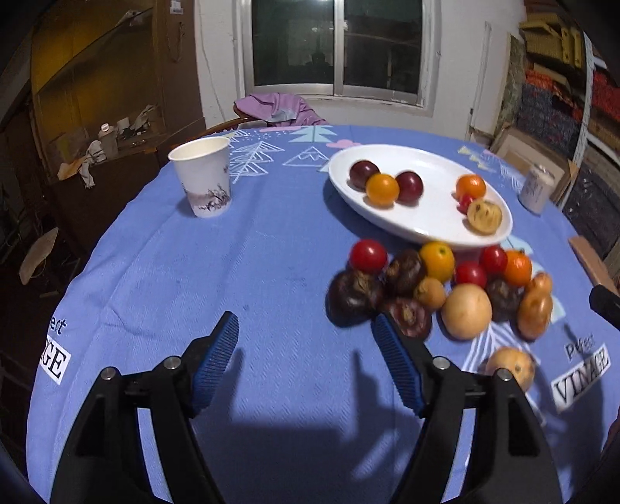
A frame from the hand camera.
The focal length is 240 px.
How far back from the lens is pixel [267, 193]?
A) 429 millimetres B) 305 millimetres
B) 305 millimetres
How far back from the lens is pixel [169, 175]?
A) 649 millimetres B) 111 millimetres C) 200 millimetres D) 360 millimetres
D) 360 millimetres
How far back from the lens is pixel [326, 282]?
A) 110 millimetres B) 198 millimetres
B) 198 millimetres
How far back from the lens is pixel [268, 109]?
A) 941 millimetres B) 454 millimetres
A) 941 millimetres
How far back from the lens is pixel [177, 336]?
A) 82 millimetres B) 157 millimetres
B) 157 millimetres
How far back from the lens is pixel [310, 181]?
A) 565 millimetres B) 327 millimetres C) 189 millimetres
B) 327 millimetres
